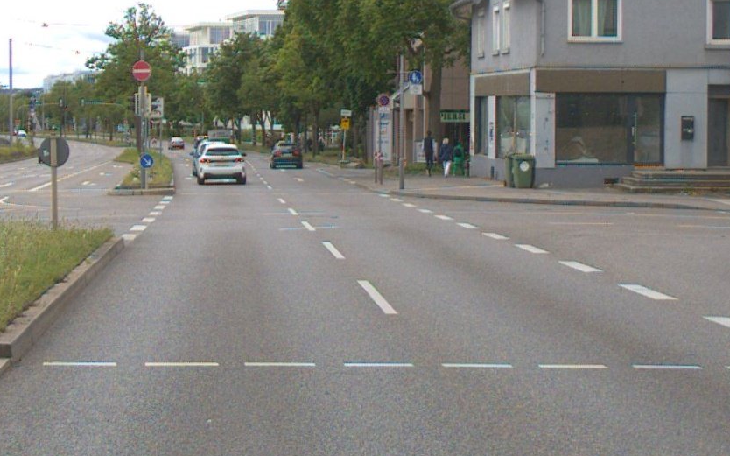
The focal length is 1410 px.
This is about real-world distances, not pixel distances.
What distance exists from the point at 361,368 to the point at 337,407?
1.45 meters

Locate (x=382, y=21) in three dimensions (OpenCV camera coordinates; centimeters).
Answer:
(73, -812, 5811)

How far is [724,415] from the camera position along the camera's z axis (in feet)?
27.9

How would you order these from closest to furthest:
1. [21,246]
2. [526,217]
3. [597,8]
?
[21,246] → [526,217] → [597,8]

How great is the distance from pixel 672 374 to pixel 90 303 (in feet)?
18.7

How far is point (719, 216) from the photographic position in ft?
111

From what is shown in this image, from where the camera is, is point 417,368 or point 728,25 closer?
point 417,368

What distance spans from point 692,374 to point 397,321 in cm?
323

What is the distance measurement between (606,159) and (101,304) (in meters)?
32.9

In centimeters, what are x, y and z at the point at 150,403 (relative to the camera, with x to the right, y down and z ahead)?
(-127, 99, 835)

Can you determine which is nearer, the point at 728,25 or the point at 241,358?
the point at 241,358

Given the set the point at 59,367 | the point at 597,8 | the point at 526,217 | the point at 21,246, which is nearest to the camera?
the point at 59,367

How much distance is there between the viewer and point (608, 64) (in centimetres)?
4436

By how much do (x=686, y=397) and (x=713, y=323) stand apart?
4072 millimetres

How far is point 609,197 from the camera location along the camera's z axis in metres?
39.1

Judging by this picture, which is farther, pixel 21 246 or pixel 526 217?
pixel 526 217

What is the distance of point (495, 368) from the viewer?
32.4 feet

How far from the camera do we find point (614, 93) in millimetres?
44523

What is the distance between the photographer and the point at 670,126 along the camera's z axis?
146 ft

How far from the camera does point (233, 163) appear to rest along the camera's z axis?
51757mm

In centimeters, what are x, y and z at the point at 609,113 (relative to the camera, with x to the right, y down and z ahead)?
(876, -393, 5124)

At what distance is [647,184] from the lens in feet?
141

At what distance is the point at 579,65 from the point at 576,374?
35234 millimetres
